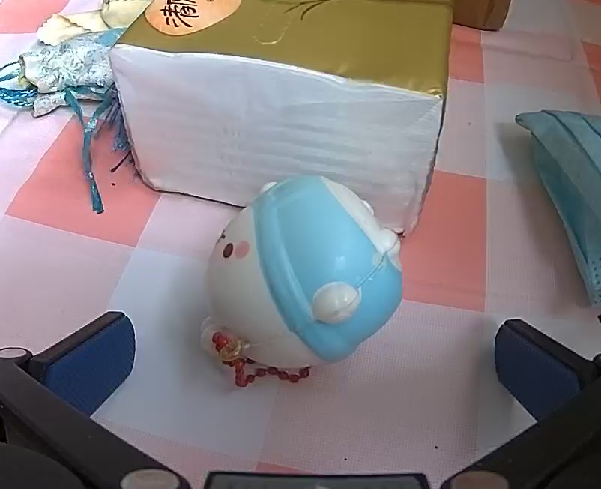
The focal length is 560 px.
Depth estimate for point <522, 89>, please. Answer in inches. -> Roughly 8.9 in from the viewpoint.
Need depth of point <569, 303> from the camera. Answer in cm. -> It's 16.3 cm away.
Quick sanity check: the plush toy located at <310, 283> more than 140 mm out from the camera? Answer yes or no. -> no
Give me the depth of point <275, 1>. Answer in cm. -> It's roughly 15.6 cm from the lens.
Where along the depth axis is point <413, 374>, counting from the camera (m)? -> 0.151 m from the camera.
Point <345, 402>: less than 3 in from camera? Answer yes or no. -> no
